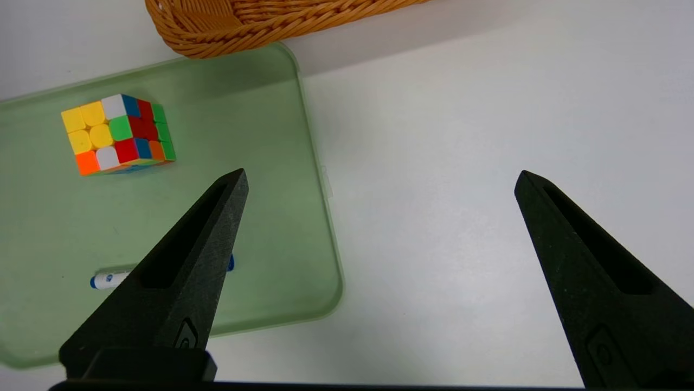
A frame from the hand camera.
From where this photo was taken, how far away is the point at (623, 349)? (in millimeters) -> 64
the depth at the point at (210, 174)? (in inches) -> 13.6
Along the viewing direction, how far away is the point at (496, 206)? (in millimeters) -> 331
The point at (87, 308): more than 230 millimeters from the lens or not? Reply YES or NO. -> YES.
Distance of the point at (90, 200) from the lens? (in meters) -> 0.355
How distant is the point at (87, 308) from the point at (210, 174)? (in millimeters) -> 197
